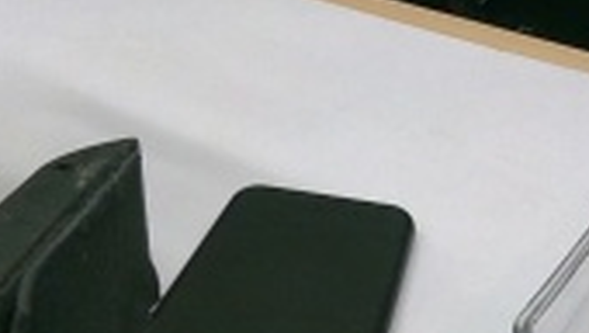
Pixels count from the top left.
Tell me how far into the scene the spot at (427, 43) sits, measured from the camera.
(A) 1.043 m
(B) 0.505 m
(C) 0.726 m
(B)
how far between the spot at (240, 19) and the spot at (472, 5)
(A) 5.125 m
(B) 0.977 m
(C) 1.697 m
(D) 2.949 m
(C)
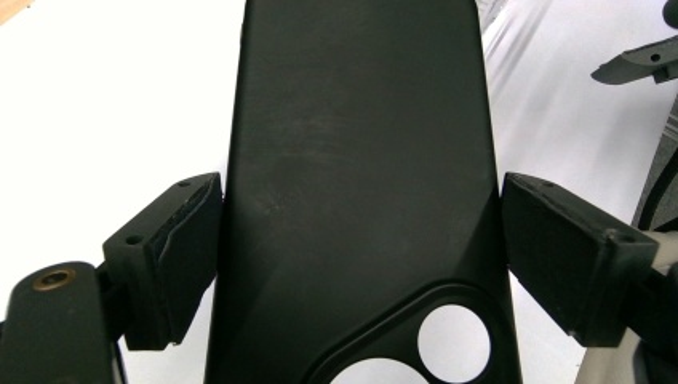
Tell me how far into the scene the black phone case at (360, 184) sits, measured from the camera.
(A) 0.088 m
(B) 0.146 m
(A)
how far between the spot at (290, 253) and the black phone case at (360, 184)
(A) 0.024 m
(B) 0.057 m
(C) 0.087 m
(D) 0.037 m
(A)
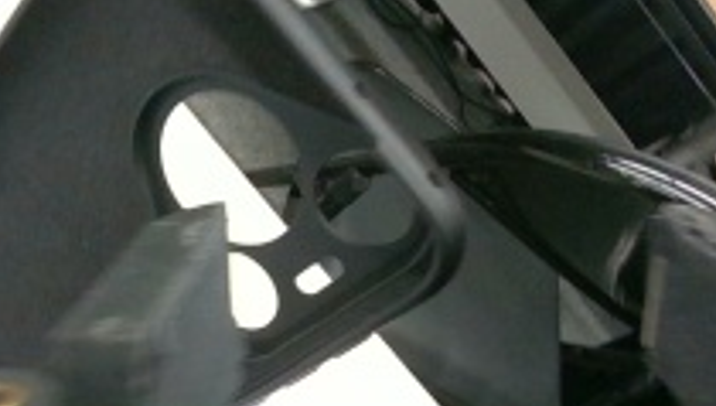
Tell me how far into the scene the case at (52, 162) sits, measured from the camera.
(A) 0.141 m
(B) 0.278 m
(A)
how far between the spot at (567, 29) and the case at (52, 162)
(A) 1.721 m
(B) 1.050 m
(C) 0.391 m
(D) 0.640 m
(A)
